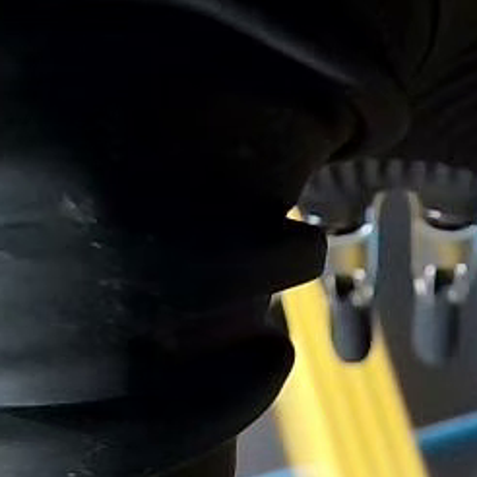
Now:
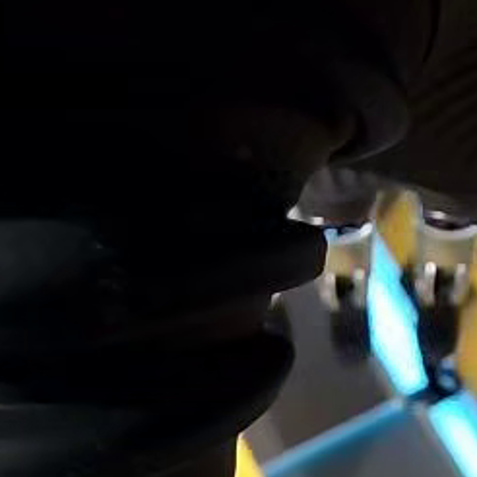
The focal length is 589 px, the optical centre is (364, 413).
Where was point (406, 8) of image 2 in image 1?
on the gripper
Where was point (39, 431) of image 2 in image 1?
on the gripper
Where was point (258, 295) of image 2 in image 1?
on the gripper
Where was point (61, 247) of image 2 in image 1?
on the gripper
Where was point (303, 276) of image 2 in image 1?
on the gripper
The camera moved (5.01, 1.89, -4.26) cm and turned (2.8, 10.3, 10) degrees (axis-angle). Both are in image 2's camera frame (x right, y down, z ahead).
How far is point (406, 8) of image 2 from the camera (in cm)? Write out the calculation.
Match in image 1: it moves with the camera, so can't triangulate
Estimated depth ≈ 5.7 cm
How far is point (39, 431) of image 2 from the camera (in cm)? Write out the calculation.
Match in image 1: it moves with the camera, so can't triangulate
Estimated depth ≈ 5.7 cm
